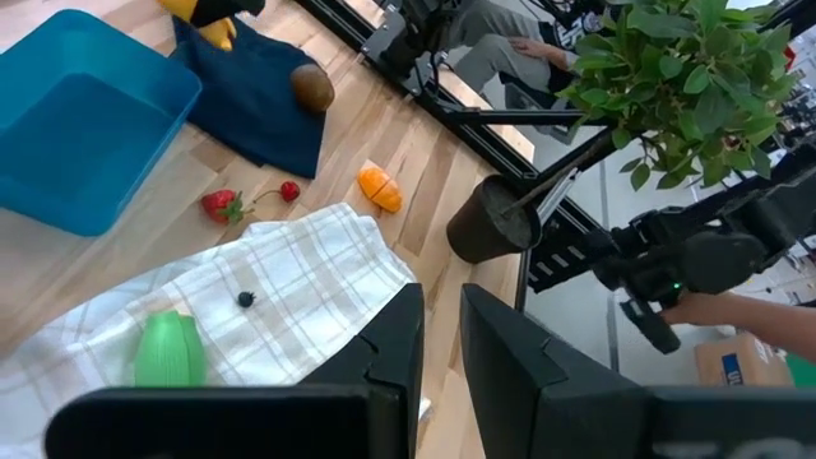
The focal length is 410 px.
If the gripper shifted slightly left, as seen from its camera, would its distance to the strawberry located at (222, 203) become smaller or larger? Smaller
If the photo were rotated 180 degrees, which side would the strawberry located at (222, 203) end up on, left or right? Right
